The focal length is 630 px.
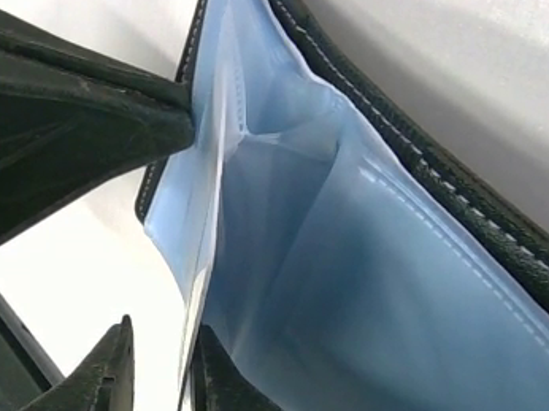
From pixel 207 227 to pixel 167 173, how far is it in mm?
31

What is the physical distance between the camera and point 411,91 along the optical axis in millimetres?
143

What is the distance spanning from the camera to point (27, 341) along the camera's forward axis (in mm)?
339

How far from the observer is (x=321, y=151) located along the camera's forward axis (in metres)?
0.15

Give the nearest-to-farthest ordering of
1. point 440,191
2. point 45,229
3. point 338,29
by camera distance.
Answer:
point 440,191
point 338,29
point 45,229

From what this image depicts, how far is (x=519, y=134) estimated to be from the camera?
12.9 centimetres

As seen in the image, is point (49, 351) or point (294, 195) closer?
point (294, 195)

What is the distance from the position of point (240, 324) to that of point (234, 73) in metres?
0.07

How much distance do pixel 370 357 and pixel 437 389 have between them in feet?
0.06

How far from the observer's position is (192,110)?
0.593 ft

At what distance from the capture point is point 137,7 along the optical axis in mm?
205

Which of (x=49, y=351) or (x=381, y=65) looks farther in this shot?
(x=49, y=351)

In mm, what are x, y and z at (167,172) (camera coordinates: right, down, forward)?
(-34, -11, 196)

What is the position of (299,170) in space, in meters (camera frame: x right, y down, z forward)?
(0.006, -0.008, 0.153)

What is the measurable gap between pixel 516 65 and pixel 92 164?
10.9cm

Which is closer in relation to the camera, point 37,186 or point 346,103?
point 346,103

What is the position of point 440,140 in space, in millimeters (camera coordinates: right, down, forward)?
(35, -14, 140)

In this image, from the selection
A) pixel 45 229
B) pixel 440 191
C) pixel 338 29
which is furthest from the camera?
pixel 45 229

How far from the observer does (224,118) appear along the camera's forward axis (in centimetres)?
16.7

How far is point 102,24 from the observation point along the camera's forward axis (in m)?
0.22

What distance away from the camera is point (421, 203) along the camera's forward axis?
0.13 m

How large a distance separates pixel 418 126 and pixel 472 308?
0.04 metres

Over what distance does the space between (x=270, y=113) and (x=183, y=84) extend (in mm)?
42
